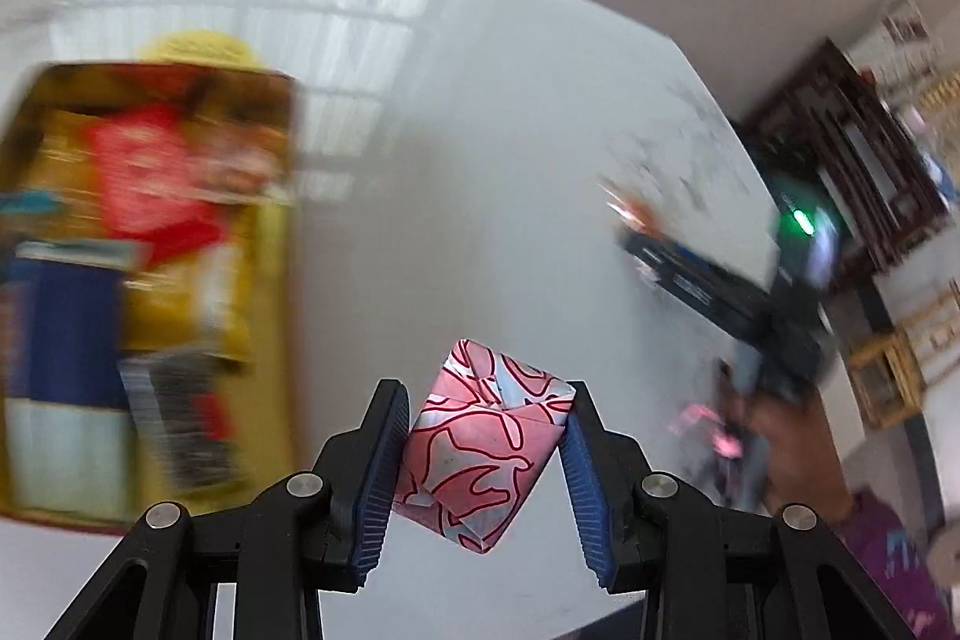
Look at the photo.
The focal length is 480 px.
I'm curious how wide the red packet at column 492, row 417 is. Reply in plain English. About 29 mm across.
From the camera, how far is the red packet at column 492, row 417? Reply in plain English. Estimated at 102 mm.
